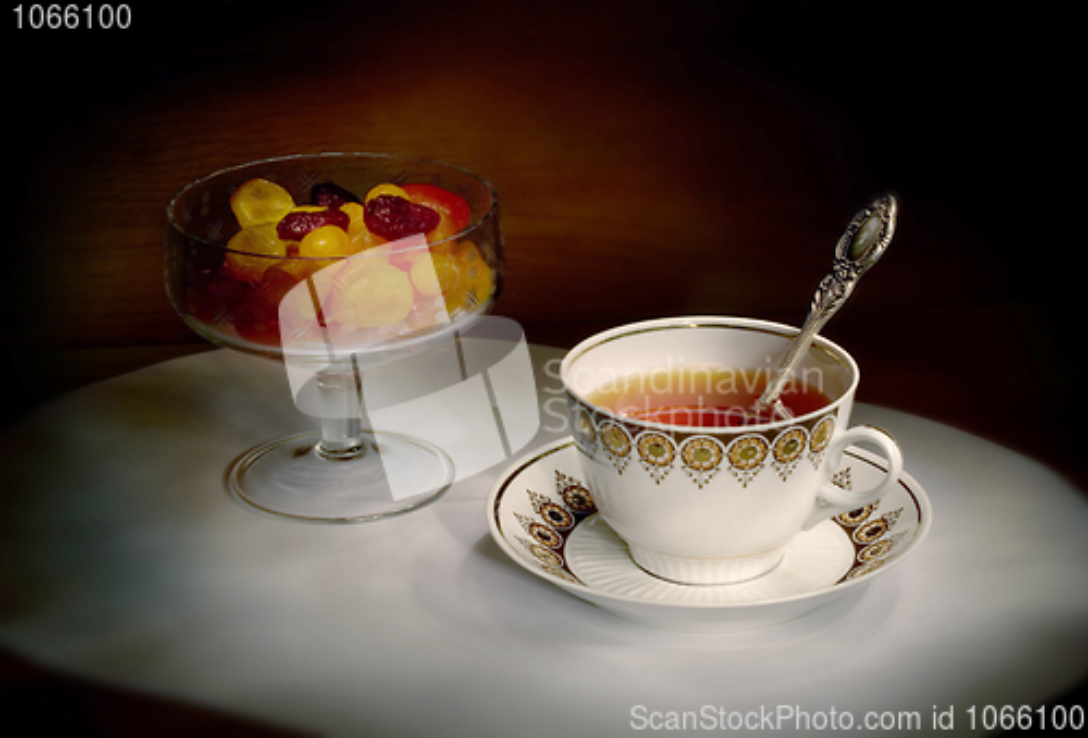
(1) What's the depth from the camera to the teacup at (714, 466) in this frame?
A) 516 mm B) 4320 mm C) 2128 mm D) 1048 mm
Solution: A)
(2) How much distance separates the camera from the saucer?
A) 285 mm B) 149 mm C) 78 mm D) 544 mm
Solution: D)
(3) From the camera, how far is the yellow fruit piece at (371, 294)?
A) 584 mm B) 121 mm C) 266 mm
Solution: A)
